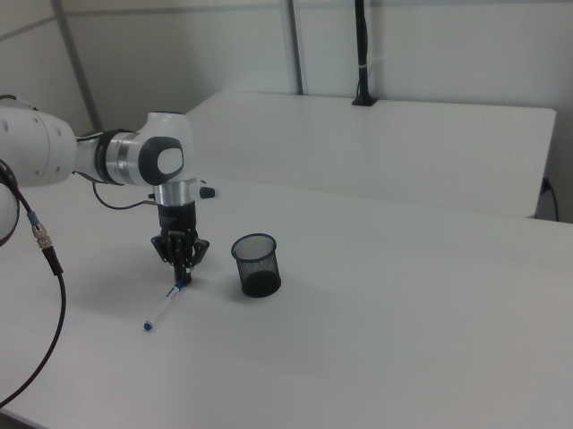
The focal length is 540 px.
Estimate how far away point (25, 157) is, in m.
0.71
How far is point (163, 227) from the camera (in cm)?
109.3
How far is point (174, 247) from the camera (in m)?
1.13
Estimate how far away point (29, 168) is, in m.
0.72
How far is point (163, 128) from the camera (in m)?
1.00
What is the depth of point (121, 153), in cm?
96.0
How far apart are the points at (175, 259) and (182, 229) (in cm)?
8.6
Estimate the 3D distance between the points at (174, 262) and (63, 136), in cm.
43.8
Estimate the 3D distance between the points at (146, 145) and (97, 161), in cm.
10.4
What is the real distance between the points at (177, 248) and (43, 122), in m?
0.44
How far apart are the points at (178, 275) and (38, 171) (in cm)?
46.9
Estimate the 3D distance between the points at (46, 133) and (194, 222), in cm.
41.9
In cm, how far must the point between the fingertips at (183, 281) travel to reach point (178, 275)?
1.9
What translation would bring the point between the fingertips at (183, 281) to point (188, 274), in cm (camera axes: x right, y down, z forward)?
1.3, -1.8, -2.0
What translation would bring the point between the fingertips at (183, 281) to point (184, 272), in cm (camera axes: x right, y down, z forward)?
0.6, -2.3, -2.3
